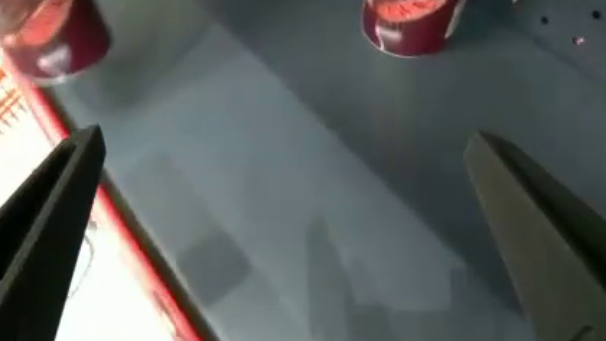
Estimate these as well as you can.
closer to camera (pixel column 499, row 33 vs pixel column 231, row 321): Pixel column 231, row 321.
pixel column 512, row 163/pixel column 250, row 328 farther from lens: Pixel column 250, row 328.
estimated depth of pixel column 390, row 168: 0.309 m.
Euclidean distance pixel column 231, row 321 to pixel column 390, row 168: 0.136 m.
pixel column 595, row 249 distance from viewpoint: 0.090 m.
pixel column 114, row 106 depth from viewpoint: 0.332 m.
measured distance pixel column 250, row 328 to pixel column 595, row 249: 0.214 m.
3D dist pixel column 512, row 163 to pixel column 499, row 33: 0.275 m.
